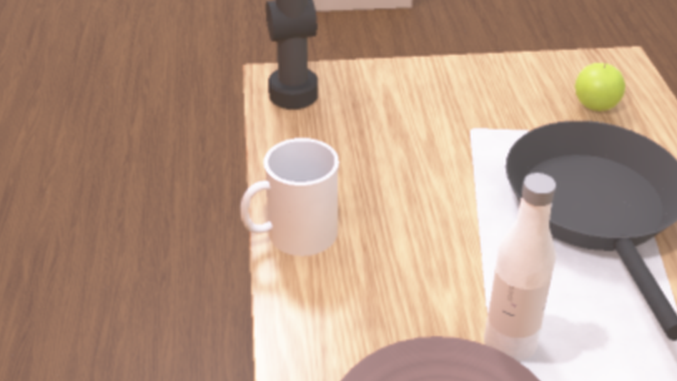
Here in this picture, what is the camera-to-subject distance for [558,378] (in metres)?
0.984

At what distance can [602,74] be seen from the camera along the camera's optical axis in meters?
1.323

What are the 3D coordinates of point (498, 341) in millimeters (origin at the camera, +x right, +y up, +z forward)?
(174, -164, 991)

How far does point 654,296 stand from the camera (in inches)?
38.87

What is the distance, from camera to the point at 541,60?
1.472 m

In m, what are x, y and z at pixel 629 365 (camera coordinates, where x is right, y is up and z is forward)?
(0.320, -0.192, 0.998)

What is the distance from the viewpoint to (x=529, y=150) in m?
1.247

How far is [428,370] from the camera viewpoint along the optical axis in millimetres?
982

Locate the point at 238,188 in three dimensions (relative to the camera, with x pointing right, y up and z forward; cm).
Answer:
(-25.3, 0.5, 234.3)

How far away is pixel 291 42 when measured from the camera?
130.0cm

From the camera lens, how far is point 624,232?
3.786ft

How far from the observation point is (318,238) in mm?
1117
